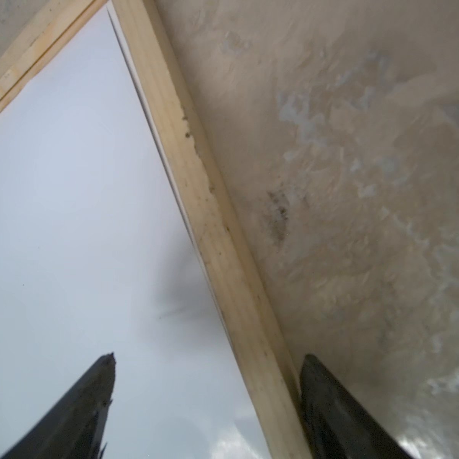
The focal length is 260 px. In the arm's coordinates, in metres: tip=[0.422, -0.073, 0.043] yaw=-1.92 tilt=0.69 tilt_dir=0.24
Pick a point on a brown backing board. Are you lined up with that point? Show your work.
Brown backing board: pixel (253, 329)
Spot straight below the gripper: (226, 351)
Offset right in the picture: about 0.017 m
Offset up in the picture: about 0.015 m
Picture right, in the arm's axes = (cos(yaw), sin(yaw)) = (cos(-1.92), sin(-1.92)) = (-0.342, -0.940)
Picture up, in the arm's axes = (-sin(yaw), cos(yaw)) = (0.940, -0.342)
Move = offset right * picture right + offset up * picture up = 0.017 * (-0.342, -0.940) + 0.015 * (0.940, -0.342) = (0.008, -0.021) m
New position = tip + move = (0.422, -0.073) + (0.008, -0.021) = (0.430, -0.094) m
Distance to move = sqrt(0.008^2 + (-0.021)^2) = 0.022 m
Lined up (within 0.02 m)? 0.022 >= 0.02, so no
